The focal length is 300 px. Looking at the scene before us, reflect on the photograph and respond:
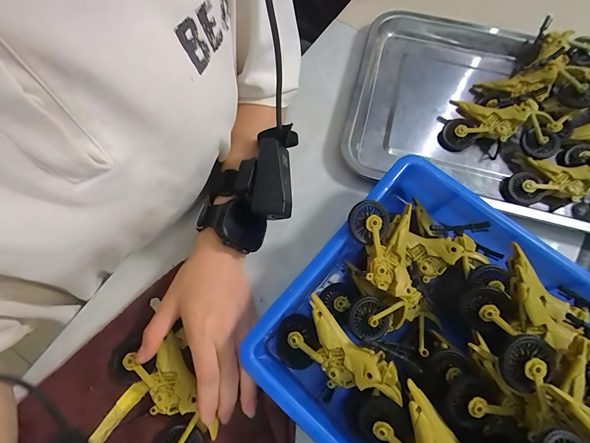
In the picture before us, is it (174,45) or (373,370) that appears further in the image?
(373,370)

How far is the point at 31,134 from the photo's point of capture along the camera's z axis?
5.65 inches

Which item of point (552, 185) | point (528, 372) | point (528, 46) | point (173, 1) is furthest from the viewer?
point (528, 46)

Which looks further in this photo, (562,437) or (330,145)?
(330,145)

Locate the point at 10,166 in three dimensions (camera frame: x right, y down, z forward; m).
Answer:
(-0.143, -0.028, 0.150)

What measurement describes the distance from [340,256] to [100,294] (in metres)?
0.253

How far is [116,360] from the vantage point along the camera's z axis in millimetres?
270

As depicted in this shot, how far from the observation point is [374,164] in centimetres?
35.1

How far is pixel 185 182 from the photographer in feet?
0.847

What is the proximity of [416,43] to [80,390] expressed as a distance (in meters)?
0.558

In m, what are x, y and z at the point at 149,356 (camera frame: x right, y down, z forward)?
(-0.125, 0.116, 0.256)

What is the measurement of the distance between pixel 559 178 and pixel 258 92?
34.4 cm

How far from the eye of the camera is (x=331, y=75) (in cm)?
39.7

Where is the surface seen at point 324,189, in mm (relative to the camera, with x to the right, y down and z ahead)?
(34, -37, 345)

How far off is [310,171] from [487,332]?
0.232m

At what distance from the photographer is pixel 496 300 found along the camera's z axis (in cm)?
23.8

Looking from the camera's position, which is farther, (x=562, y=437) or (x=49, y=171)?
(x=562, y=437)

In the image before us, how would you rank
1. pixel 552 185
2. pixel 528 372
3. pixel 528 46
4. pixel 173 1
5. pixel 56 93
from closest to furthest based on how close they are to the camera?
pixel 56 93 → pixel 173 1 → pixel 528 372 → pixel 552 185 → pixel 528 46

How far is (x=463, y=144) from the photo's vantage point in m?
0.357

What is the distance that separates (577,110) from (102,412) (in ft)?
1.914

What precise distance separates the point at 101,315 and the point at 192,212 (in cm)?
13.6

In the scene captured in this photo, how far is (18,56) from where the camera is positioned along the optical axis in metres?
0.130

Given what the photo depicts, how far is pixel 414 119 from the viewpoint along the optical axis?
0.383m
